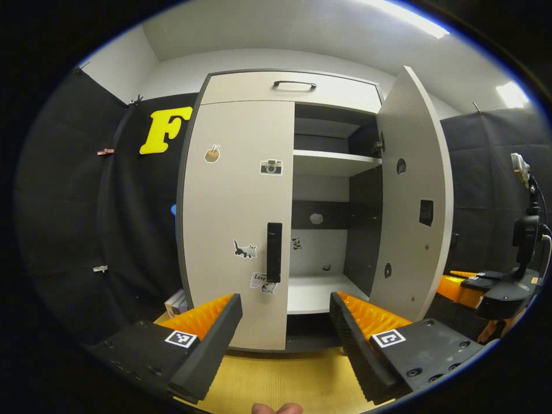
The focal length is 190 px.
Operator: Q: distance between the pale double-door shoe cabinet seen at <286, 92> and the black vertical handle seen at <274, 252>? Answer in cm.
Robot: About 46.9 centimeters
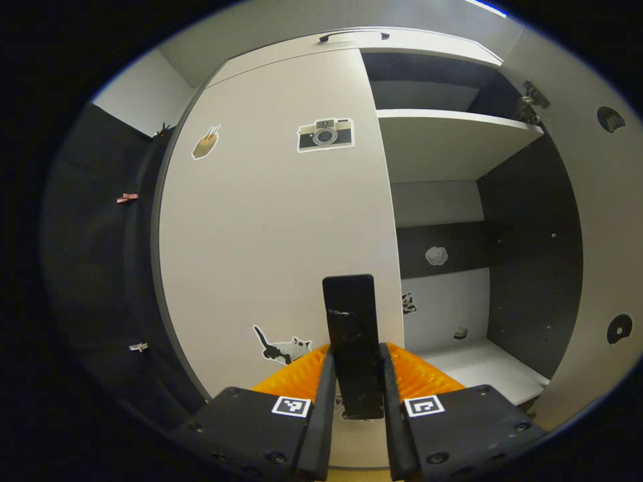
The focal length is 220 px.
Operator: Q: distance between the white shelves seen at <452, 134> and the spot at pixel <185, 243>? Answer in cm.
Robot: About 37.3 centimeters
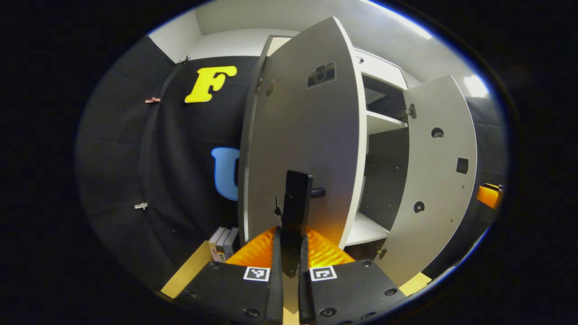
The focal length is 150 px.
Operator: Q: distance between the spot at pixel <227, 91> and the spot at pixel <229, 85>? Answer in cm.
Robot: About 3.3 centimeters
